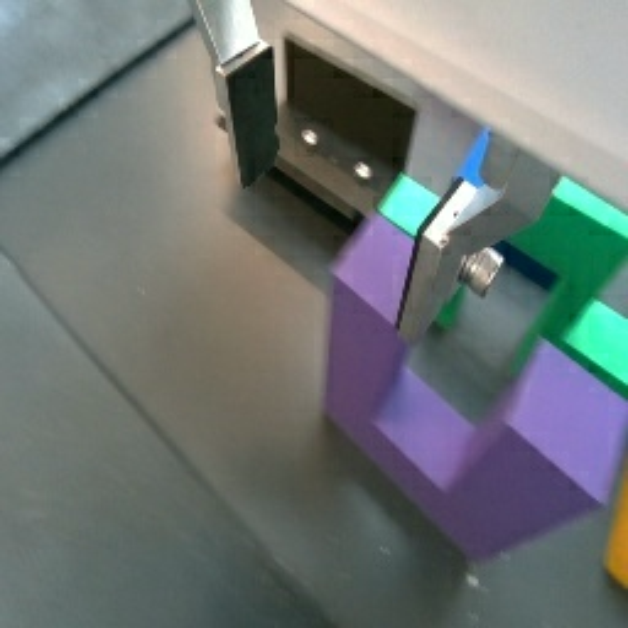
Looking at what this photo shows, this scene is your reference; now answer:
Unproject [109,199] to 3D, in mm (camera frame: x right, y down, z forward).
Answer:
(-155, -67, 298)

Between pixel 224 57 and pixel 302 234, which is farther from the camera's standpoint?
pixel 302 234

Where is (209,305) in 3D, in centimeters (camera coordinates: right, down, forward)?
(-6.5, -0.4, 25.8)

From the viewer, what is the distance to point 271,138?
0.467 feet

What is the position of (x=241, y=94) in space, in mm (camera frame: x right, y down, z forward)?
(-22, -54, 126)

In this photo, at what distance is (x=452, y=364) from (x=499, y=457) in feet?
0.365

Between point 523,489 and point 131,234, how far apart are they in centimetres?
27.1

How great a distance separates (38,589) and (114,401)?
90 mm

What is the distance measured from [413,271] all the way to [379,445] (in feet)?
0.337

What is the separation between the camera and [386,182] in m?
0.294

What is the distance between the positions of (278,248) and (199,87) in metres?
0.169

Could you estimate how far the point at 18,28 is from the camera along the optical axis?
1.051 feet

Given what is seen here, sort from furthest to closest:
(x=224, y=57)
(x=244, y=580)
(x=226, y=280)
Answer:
(x=226, y=280), (x=244, y=580), (x=224, y=57)

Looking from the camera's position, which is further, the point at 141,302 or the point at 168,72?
the point at 168,72

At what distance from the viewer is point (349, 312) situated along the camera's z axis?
150 millimetres

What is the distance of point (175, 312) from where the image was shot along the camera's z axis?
10.04 inches

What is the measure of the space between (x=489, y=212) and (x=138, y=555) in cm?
16.1

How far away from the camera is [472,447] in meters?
0.163

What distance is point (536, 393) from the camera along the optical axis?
123 millimetres

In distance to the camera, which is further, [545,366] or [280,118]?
[280,118]

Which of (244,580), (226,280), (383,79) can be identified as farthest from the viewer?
(383,79)

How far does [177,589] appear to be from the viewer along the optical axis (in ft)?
0.506

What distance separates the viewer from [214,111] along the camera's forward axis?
343 mm
